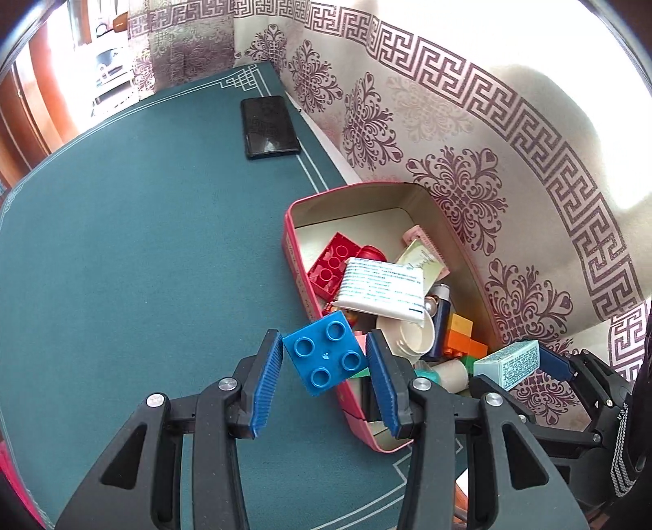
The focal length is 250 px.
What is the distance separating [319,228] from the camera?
0.928 ft

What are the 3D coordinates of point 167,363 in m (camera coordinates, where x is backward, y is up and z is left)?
(-0.203, -0.091, 0.154)

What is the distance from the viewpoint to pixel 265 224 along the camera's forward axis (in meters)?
0.278

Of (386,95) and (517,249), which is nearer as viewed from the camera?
(517,249)

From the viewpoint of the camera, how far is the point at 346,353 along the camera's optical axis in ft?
0.358

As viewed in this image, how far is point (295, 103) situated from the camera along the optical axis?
0.382 m

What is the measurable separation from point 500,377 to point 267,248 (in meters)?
0.244

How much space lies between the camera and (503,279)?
0.680 ft

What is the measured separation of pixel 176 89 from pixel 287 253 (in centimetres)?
45.9

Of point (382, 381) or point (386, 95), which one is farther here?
point (386, 95)

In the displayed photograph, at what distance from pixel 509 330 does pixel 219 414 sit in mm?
266

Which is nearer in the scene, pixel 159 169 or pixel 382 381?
pixel 382 381

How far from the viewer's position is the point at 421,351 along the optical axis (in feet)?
0.679

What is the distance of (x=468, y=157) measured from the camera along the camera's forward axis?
0.205 metres

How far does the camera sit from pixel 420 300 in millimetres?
198

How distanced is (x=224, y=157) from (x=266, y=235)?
14.3 cm

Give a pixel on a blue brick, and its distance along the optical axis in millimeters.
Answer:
[323,352], 110 millimeters

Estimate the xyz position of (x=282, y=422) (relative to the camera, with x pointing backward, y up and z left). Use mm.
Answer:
(-205, -142, 38)
